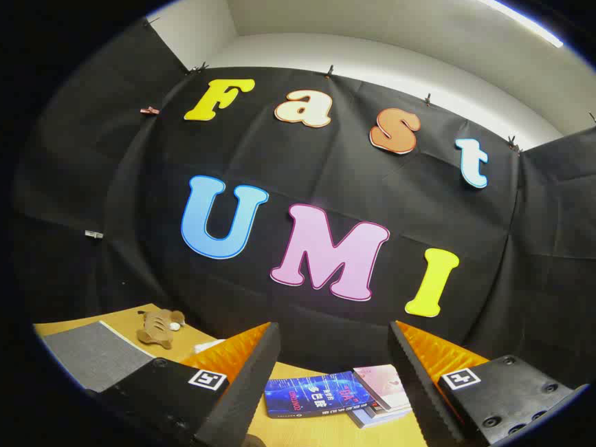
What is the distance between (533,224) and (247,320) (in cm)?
129.4

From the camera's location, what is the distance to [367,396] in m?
0.379

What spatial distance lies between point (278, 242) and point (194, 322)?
554 mm

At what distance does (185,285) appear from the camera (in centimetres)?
82.5

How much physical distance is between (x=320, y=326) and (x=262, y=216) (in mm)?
501

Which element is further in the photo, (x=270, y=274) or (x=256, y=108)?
(x=256, y=108)

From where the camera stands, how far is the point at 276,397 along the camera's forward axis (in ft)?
1.323

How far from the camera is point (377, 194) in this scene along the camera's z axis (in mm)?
772

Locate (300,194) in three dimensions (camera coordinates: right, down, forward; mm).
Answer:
(8, -120, 808)

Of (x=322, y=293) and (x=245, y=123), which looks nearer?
(x=322, y=293)

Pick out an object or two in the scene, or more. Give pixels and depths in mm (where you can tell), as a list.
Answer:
- brown plush toy [160, 326]: 576 mm
- grey mat [92, 355]
- blue book [315, 395]: 409 mm
- wooden table [333, 437]

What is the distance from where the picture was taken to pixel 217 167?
0.872 meters

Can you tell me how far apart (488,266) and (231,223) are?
3.488ft

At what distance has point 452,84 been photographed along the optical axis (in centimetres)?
81.1

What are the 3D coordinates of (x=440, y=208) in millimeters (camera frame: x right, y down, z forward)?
(537, -75, 738)

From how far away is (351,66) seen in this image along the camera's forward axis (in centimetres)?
89.8

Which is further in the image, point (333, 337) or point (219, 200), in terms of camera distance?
point (219, 200)

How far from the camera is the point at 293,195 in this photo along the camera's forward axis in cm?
81.0
